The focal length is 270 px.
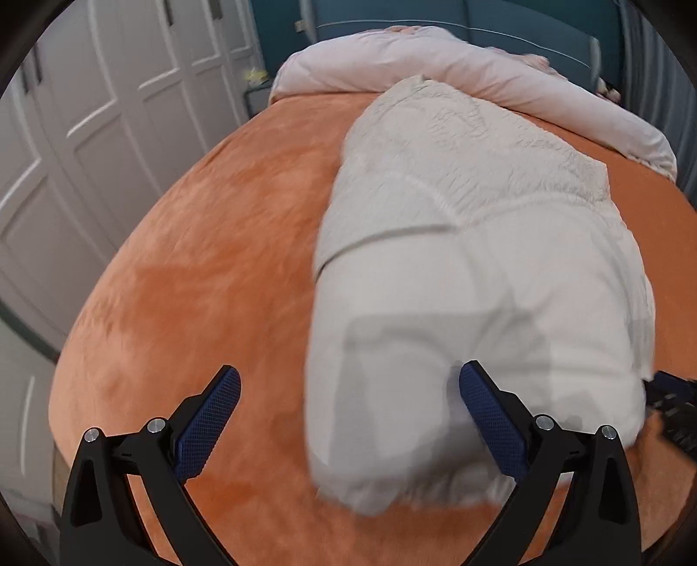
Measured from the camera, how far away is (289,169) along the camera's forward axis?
15.55 inches

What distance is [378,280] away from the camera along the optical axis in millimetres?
115

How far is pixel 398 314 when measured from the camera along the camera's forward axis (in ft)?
0.347

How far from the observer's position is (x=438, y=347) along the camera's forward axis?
9.6cm

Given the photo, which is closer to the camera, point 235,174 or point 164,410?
point 164,410

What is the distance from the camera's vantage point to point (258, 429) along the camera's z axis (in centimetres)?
17.1

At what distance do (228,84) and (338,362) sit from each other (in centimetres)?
186.7

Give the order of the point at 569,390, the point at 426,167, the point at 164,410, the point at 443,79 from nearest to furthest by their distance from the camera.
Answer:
the point at 569,390, the point at 426,167, the point at 164,410, the point at 443,79

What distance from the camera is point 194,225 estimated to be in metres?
0.332

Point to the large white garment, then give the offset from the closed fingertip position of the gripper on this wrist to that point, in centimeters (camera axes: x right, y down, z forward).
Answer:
[471,270], offset (5.0, -4.4, -2.6)

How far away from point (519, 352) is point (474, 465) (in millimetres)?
50

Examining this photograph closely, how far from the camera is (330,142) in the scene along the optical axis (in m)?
0.452

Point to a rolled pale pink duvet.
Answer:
(479, 74)

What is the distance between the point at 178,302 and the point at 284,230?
0.146 meters

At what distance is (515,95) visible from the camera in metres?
0.540

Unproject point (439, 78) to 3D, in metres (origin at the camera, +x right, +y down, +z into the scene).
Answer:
(0.277, -0.673, 0.606)

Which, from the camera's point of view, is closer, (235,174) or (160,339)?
(160,339)

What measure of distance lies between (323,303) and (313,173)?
1.026 feet

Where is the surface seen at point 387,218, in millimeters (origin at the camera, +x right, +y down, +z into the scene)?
(18, -36, 127)

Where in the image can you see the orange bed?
(209, 270)
